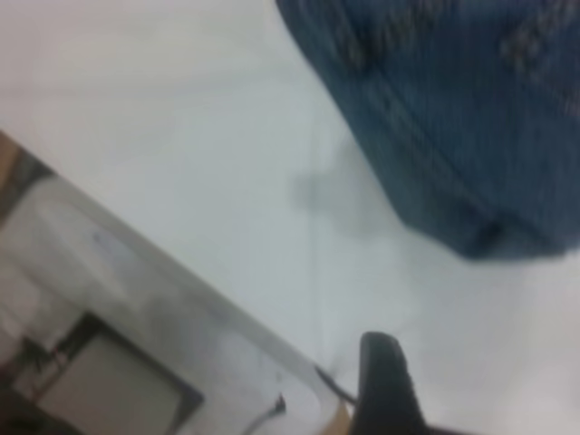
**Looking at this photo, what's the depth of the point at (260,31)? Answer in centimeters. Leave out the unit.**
30.8

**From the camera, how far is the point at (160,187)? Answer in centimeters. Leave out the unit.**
34.3

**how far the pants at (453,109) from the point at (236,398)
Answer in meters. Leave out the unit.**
0.240

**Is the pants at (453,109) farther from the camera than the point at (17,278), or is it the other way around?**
point at (17,278)

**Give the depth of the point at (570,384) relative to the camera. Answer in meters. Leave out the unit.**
0.357

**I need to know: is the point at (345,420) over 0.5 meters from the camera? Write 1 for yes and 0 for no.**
0

